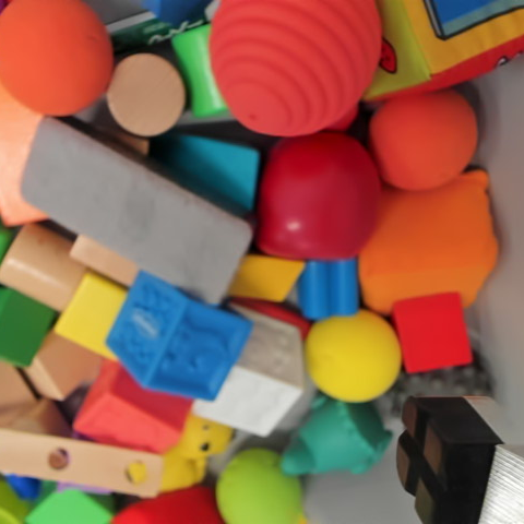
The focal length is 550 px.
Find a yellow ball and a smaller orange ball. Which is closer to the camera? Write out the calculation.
Yellow ball: at (354, 352), depth ~ 35.1 cm
Smaller orange ball: at (424, 135), depth ~ 30.2 cm
Comparison: 30.2 < 35.1
Closer: smaller orange ball
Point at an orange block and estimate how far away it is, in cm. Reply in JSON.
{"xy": [433, 245], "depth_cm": 33.1}
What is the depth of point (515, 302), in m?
0.34
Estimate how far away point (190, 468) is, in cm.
40.6
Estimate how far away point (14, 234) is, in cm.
34.6
